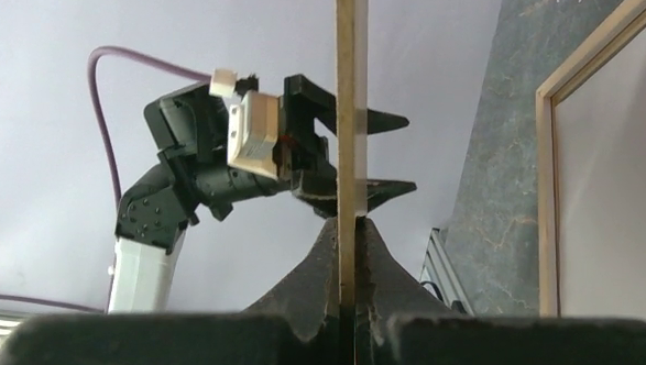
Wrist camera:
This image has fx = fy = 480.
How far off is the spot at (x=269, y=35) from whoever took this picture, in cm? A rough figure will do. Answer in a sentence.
The spot at (x=269, y=35) appears at a camera distance of 76 cm.
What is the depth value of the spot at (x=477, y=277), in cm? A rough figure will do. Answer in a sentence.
From the lens, the spot at (x=477, y=277) is about 60 cm away.
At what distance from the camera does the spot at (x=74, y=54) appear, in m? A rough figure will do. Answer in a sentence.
Seen from the camera, the spot at (x=74, y=54) lies at a depth of 0.78 m.
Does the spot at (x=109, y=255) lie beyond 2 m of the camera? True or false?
False
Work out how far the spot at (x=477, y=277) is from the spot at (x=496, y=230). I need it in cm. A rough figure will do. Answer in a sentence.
The distance separating the spot at (x=477, y=277) and the spot at (x=496, y=230) is roughly 8 cm.
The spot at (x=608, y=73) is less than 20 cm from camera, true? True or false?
False
